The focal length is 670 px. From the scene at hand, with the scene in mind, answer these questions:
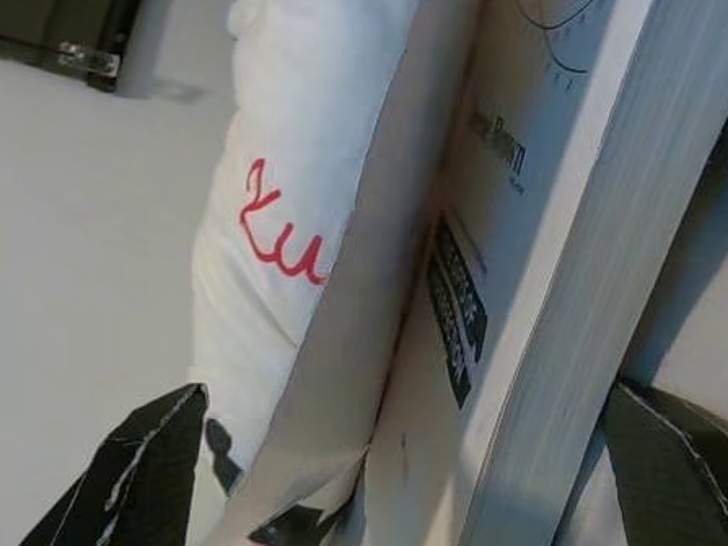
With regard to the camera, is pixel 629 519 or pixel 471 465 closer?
pixel 629 519

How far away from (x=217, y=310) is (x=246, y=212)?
53 mm

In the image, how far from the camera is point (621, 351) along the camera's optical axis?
0.104 m

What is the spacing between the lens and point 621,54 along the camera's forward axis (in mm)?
96

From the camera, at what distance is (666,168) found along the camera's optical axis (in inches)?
3.81

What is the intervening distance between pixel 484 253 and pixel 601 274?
5.6cm

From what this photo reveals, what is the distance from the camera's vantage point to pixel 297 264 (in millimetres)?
283

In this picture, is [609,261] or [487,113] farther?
[487,113]

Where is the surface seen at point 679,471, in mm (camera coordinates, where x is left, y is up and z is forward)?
(-40, -25, 84)

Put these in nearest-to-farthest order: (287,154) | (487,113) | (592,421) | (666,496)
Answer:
(666,496), (592,421), (487,113), (287,154)

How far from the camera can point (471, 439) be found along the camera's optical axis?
0.127 meters

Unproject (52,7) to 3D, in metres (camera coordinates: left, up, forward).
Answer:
(0.448, 0.382, 0.956)

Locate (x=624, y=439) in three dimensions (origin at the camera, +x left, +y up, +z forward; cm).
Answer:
(-3.9, -2.5, 9.9)

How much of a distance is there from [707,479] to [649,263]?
3.4 cm

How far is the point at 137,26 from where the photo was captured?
1009mm

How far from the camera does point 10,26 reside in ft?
3.067

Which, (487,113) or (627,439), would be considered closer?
(627,439)

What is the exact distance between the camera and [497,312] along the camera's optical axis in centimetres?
13.1

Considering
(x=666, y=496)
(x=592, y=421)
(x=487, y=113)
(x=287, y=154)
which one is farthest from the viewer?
(x=287, y=154)

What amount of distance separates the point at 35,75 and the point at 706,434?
105.8 centimetres

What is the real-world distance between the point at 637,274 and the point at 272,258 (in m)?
0.206

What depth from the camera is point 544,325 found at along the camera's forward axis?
10.6 centimetres

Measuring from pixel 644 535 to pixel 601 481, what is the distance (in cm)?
2.1
